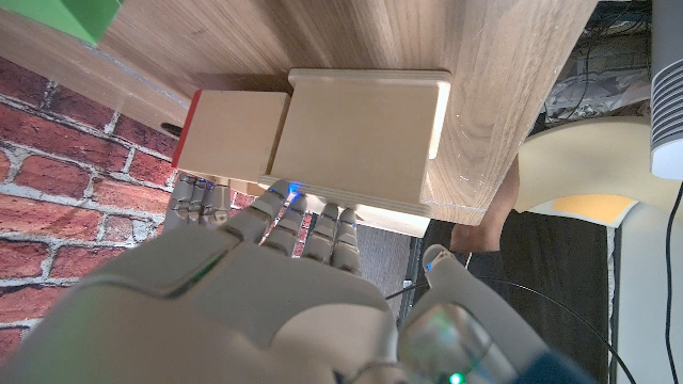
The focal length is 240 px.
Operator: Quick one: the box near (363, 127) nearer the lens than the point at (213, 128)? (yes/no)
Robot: Yes
